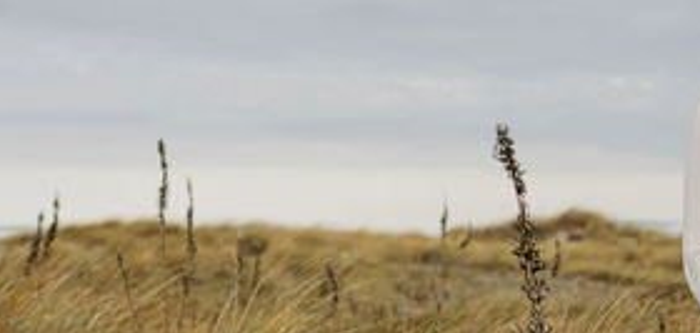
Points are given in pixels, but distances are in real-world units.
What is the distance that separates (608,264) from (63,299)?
9745 millimetres

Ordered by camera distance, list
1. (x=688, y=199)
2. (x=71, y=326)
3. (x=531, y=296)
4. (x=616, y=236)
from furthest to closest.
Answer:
(x=616, y=236), (x=71, y=326), (x=688, y=199), (x=531, y=296)

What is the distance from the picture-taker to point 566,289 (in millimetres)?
11519

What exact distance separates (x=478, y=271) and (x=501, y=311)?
6455 mm

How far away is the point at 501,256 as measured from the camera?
14.2 meters

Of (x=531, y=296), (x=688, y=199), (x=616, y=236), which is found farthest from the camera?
(x=616, y=236)

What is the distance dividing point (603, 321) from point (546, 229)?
16208 mm

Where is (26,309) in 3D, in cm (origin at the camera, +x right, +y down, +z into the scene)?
(-138, 62, 505)

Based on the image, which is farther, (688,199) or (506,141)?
(688,199)

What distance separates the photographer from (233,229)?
722 inches

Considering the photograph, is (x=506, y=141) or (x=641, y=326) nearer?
(x=506, y=141)

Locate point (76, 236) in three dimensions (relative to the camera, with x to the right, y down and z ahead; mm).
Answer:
(-4086, 1057, 17520)

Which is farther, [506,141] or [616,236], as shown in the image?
[616,236]

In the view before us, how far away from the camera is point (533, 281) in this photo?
1.62 metres

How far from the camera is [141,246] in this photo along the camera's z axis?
554 inches

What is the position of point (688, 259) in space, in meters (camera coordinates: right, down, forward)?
(0.72, 0.20, 2.30)

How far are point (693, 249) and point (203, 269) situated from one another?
359 inches

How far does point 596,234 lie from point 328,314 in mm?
15102

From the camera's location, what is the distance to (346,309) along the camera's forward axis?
26.3 ft

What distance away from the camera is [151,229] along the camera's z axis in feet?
61.0

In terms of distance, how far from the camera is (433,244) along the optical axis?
17347 mm

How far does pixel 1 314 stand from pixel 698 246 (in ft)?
11.3

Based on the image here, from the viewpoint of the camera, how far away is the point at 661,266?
14895mm
